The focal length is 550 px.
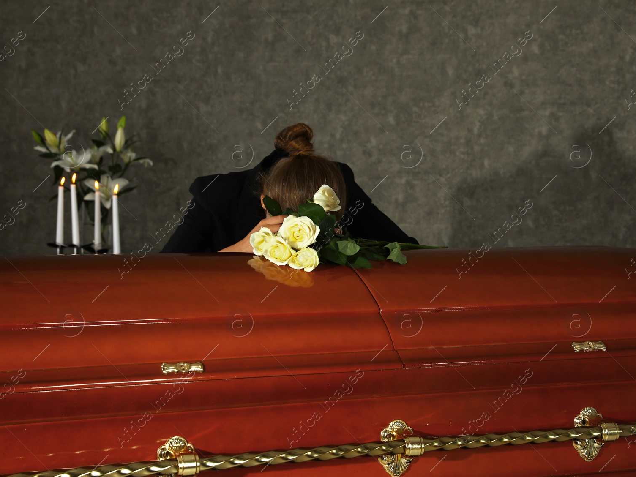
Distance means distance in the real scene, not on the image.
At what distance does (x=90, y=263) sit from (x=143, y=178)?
7.73 ft

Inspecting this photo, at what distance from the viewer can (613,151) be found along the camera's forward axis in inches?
130

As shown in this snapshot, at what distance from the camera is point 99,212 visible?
2.36 metres

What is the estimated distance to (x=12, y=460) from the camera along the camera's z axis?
2.51 ft

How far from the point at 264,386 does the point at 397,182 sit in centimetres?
264

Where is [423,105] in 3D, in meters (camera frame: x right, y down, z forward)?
(0.64, -0.80, 3.29)

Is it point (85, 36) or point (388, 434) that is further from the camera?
point (85, 36)

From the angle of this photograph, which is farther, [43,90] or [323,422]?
[43,90]

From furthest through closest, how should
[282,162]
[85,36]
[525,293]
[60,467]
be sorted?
[85,36]
[282,162]
[525,293]
[60,467]

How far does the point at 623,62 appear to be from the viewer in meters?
3.26

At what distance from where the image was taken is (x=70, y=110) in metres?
3.12

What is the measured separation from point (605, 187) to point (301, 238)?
2961 mm

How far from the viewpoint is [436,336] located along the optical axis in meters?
0.91

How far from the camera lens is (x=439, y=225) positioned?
3393mm

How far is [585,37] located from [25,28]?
323cm

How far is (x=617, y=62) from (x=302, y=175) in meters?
2.74

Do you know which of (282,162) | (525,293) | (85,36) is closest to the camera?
(525,293)

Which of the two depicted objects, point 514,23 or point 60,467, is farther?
point 514,23

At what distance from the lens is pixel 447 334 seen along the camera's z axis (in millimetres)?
913

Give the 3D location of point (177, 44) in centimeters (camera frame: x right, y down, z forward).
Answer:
(-81, -111, 313)

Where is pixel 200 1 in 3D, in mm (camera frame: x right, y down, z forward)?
(-678, -1364, 3146)

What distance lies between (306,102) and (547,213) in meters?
1.63

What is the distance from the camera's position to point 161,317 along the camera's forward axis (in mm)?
839
